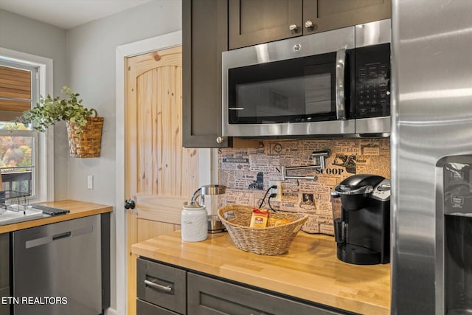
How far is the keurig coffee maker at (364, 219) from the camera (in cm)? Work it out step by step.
Edges: (360, 173), (360, 265)
Physical size ≈ 37.4 cm
Size in pixels = 265 - 173 = 92 px
Focal length ≈ 330 px
Depth = focal length * physical size / size in pixels = 330 * 37.4 / 92 = 134.2 cm
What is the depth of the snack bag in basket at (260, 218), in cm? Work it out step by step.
Edges: (259, 208), (259, 228)
Physical size ≈ 9.5 cm
Size in pixels = 228 - 208 = 20 px
Depth = focal length * physical size / size in pixels = 330 * 9.5 / 20 = 156.8 cm
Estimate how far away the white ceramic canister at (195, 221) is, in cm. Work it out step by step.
Edges: (194, 202), (194, 242)
Physical size ≈ 21.2 cm
Size in pixels = 242 - 202 = 40 px
Depth = focal length * physical size / size in pixels = 330 * 21.2 / 40 = 174.9 cm
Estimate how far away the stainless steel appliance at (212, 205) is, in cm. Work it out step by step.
Edges: (210, 184), (210, 233)
Physical size ≈ 28.1 cm
Size in pixels = 233 - 184 = 49 px
Depth = focal length * physical size / size in pixels = 330 * 28.1 / 49 = 189.2 cm
